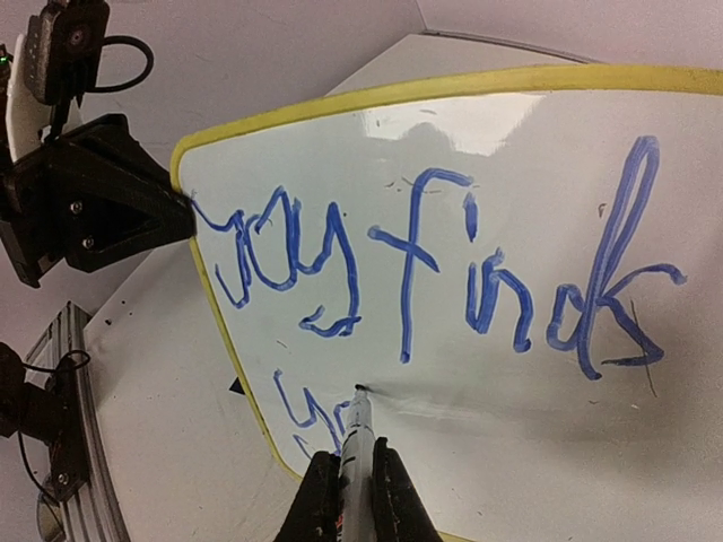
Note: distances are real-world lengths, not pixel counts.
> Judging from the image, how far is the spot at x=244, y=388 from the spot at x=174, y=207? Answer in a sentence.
distance from the spot at x=244, y=388 to the spot at x=174, y=207 is roughly 10.8 centimetres
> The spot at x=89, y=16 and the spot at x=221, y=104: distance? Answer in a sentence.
A string stretched from the spot at x=89, y=16 to the spot at x=221, y=104 would measure 39.2 centimetres.
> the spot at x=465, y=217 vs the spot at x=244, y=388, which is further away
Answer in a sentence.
Of the pair the spot at x=465, y=217 and the spot at x=244, y=388, the one farther out is the spot at x=244, y=388.
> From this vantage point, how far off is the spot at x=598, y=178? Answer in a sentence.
Judging by eye, the spot at x=598, y=178 is 7.7 centimetres from the camera.
